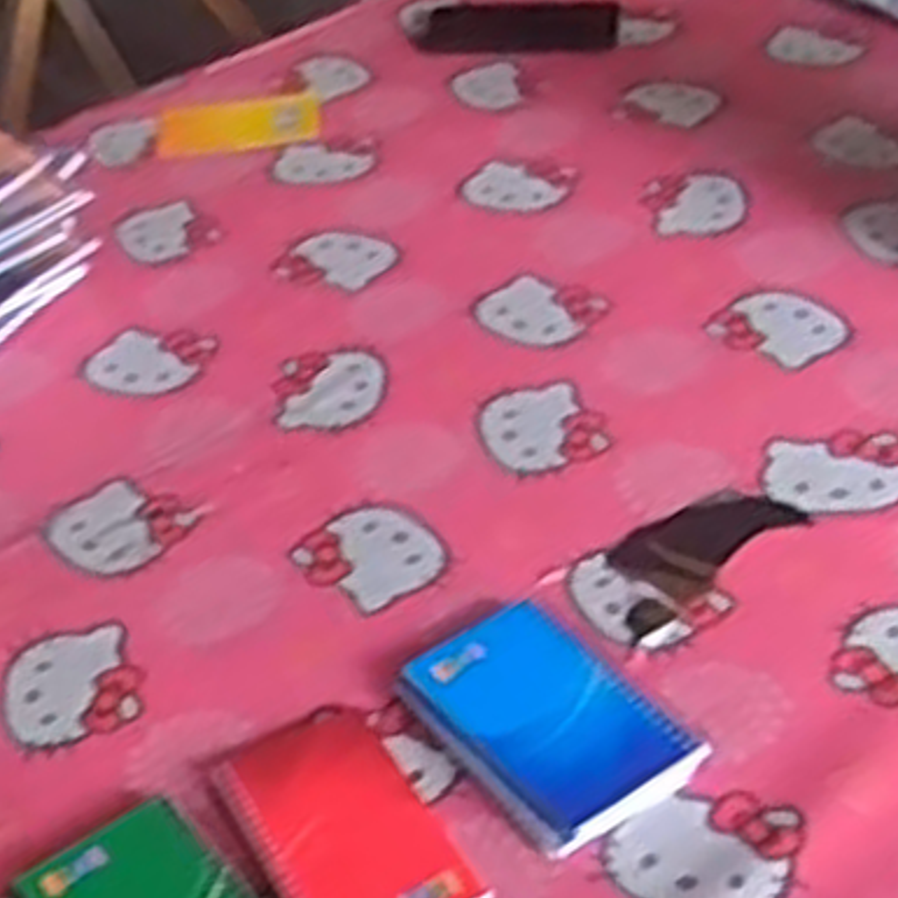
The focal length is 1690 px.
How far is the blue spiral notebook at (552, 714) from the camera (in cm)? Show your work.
Endpoints: (459, 629), (642, 813)
Physical span ≈ 12.4 cm
Span in pixels = √((642 - 459)² + (813 - 629)²) = 260 px
Depth = focal length · physical span / span in pixels = 1690 · 12.4 / 260 = 80.6 cm
